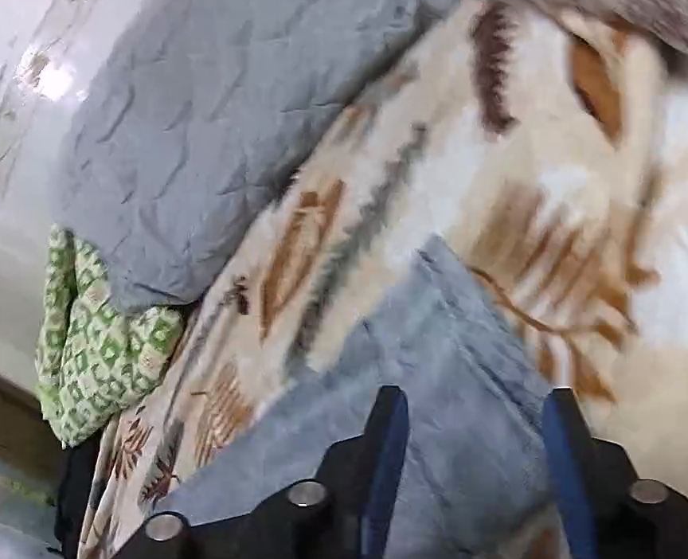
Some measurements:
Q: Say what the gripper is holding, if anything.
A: Nothing clearly gripped; its jaws are open
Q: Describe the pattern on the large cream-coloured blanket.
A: It has a pattern of leaves in brown, orange and dark grey tones.
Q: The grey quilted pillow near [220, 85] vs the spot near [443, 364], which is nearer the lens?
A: the spot near [443, 364]
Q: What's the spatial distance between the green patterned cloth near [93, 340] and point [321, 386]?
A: about 23.4 inches
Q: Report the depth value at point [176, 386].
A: about 25.4 inches
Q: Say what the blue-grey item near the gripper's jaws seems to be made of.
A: It seems to be made of woven fabric, possibly denim.
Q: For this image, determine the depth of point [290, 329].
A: about 16.6 inches
